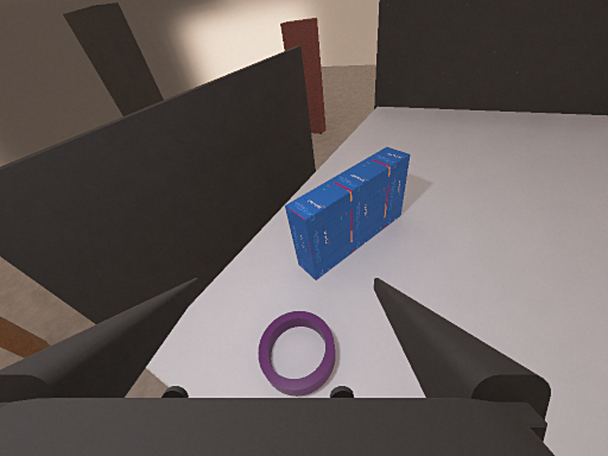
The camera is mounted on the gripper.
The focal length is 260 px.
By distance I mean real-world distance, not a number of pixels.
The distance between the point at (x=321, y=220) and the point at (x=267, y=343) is 17.9 cm.
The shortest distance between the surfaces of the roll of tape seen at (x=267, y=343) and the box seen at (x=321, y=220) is 6.9 cm.
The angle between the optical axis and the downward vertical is 48°.
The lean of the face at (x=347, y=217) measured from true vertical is 0°.
